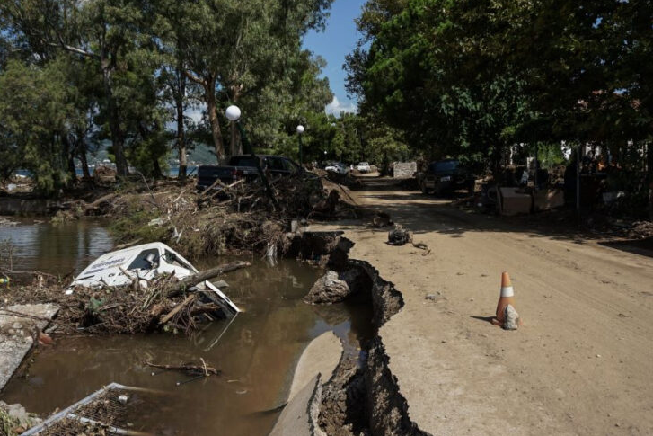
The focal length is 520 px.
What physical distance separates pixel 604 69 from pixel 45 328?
456 inches

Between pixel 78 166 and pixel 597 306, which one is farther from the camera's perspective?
pixel 78 166

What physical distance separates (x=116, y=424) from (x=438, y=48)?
1175cm

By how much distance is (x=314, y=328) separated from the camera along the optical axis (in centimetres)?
885

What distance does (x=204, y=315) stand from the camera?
357 inches

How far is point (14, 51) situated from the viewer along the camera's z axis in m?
29.4

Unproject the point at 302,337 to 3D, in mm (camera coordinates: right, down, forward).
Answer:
(-392, 1941, 8458)

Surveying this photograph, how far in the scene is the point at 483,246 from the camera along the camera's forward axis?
35.2ft

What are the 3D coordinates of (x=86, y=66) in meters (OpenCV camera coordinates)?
(-13.47, -8.53, 29.23)

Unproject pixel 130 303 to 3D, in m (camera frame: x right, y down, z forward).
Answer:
(-3.13, 1.36, 8.33)

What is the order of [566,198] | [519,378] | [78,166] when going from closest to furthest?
1. [519,378]
2. [566,198]
3. [78,166]

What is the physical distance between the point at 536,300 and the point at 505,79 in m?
12.8

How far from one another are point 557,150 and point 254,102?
15957 millimetres

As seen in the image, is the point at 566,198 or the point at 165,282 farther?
the point at 566,198

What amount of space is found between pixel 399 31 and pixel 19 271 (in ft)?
68.6

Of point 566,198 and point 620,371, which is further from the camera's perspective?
point 566,198

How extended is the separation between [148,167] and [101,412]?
85.8 ft

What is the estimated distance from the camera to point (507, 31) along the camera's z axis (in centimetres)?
1198

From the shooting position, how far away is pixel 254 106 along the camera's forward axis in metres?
24.2

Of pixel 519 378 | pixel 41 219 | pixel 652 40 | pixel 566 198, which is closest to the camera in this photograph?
pixel 519 378

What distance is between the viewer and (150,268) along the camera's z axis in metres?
9.17

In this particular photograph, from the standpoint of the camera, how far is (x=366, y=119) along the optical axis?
153 feet

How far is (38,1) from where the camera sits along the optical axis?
1041 inches
